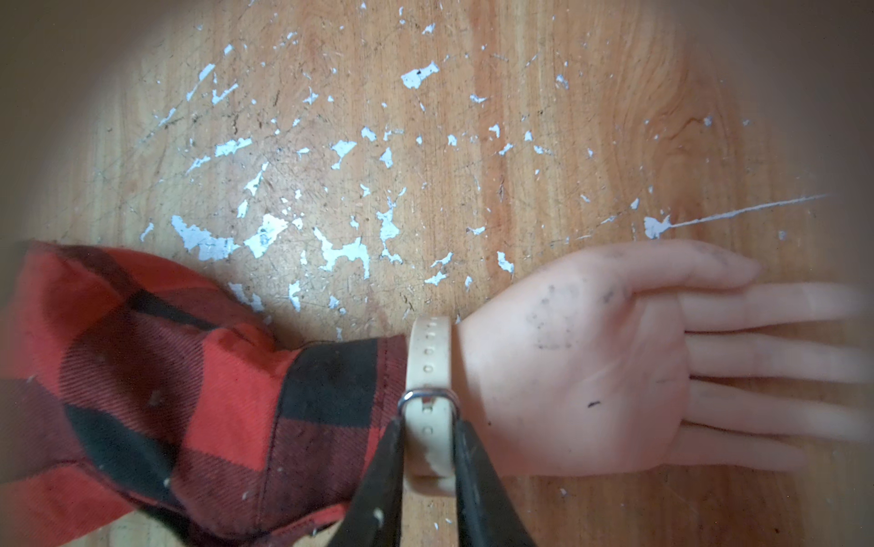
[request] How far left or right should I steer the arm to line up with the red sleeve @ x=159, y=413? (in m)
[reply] left 0.085
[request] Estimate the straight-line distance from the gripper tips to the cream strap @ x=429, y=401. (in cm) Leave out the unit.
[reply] 1.3
